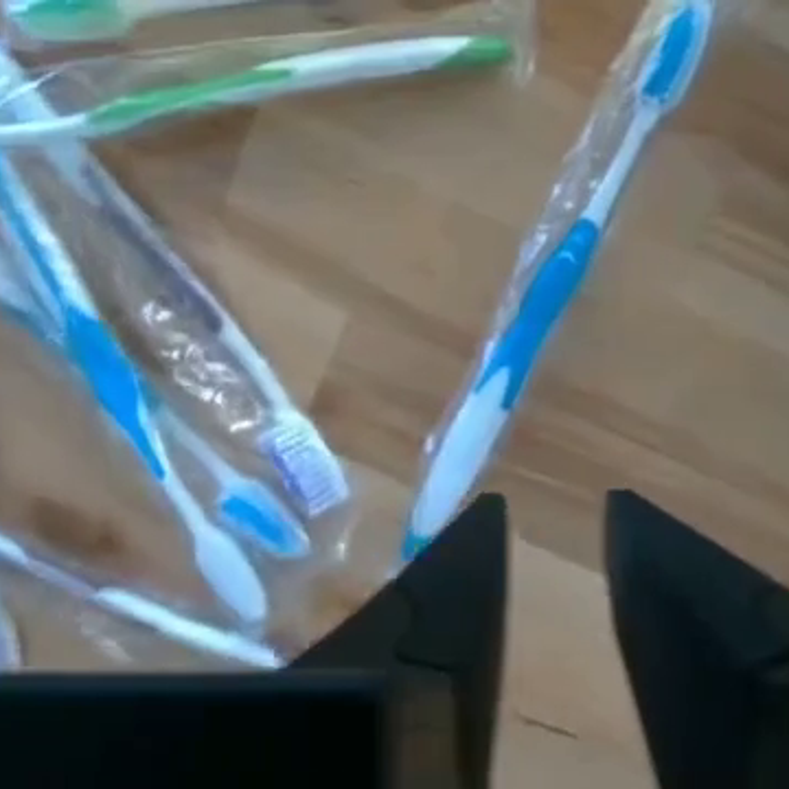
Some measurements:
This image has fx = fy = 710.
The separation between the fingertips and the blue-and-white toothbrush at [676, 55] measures 14.1 cm.
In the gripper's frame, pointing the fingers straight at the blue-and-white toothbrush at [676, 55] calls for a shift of 3.7 cm right and 7.4 cm up.
